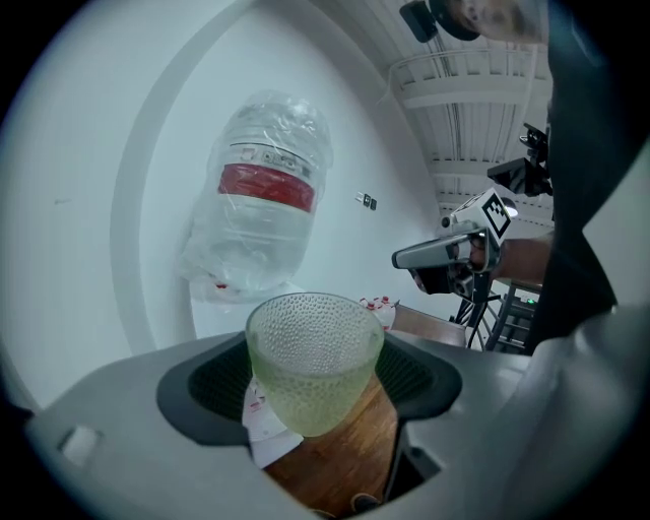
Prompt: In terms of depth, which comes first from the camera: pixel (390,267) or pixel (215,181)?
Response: pixel (215,181)

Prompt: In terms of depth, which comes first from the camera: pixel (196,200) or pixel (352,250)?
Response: pixel (196,200)

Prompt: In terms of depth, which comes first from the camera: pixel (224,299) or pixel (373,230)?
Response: pixel (224,299)

